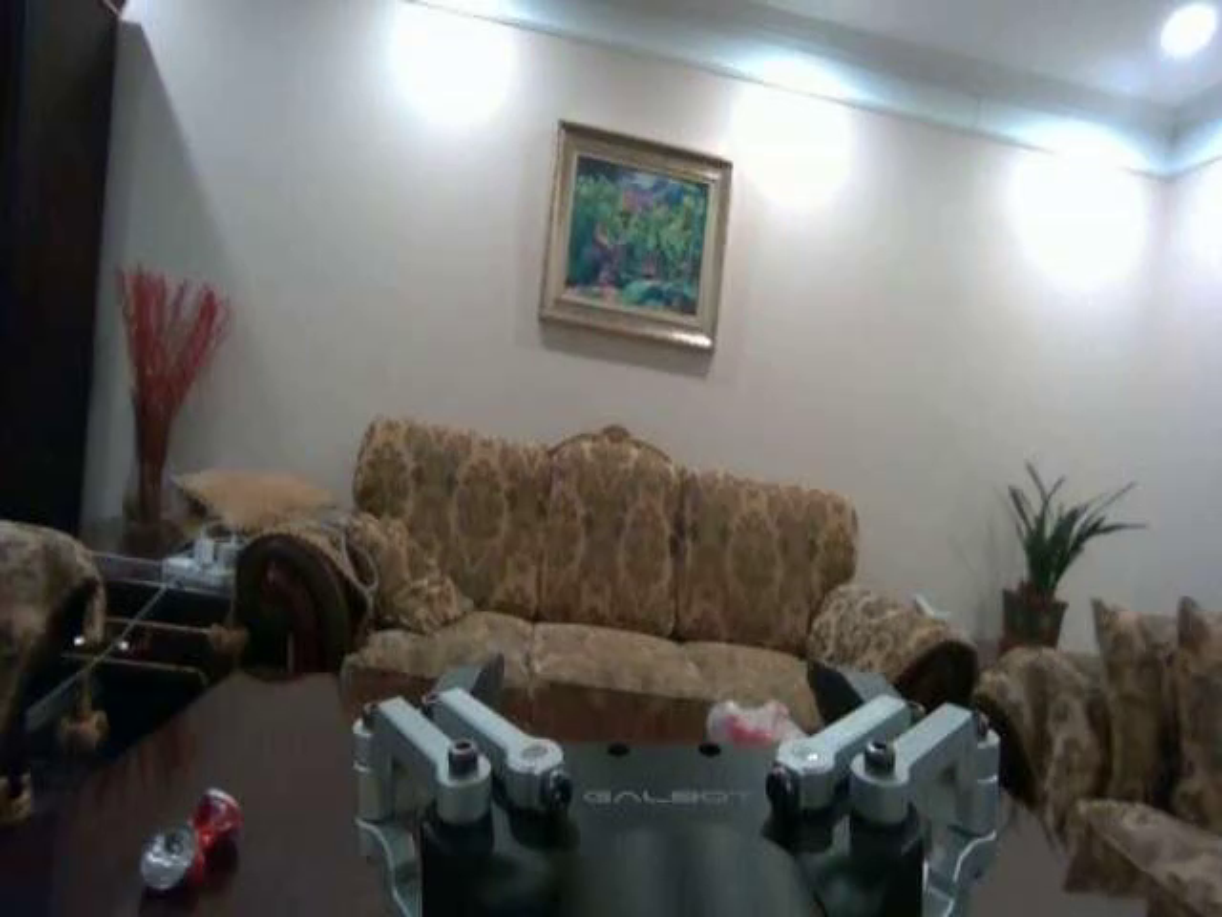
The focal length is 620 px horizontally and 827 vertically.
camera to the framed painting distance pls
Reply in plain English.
Roughly 9 feet from the viewpoint.

